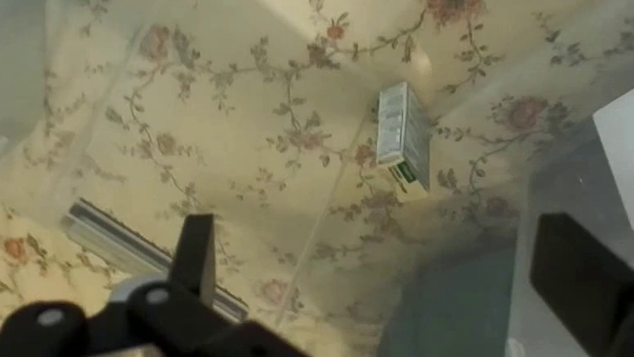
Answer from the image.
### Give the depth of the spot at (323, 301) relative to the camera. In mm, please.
Approximately 700 mm.

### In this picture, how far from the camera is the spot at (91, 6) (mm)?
Approximately 499 mm.

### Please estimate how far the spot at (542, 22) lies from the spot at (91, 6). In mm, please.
Approximately 367 mm.

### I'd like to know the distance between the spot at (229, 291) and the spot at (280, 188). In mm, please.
Approximately 180 mm.

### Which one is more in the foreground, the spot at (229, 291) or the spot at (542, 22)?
The spot at (542, 22).

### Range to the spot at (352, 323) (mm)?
Approximately 715 mm.

